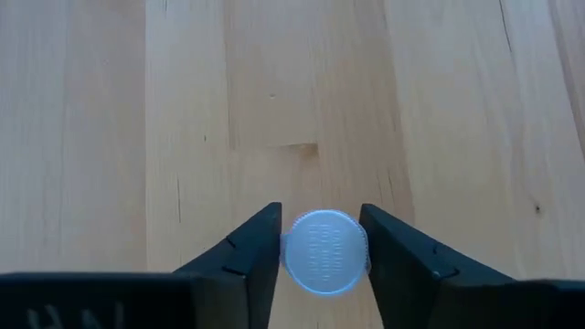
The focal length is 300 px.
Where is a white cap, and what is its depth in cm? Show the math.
Position in the image: (325, 238)
Edge pixels: (292, 225), (359, 277)
Apparent size = sqrt((359 - 292)^2 + (277 - 225)^2) = 85 px
Actual size ≈ 2.6 cm
Distance from the camera = focal length * actual size / apparent size = 300 * 2.6 / 85 = 9.2 cm
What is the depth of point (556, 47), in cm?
17.0
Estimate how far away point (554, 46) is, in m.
0.17
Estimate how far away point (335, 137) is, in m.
0.16
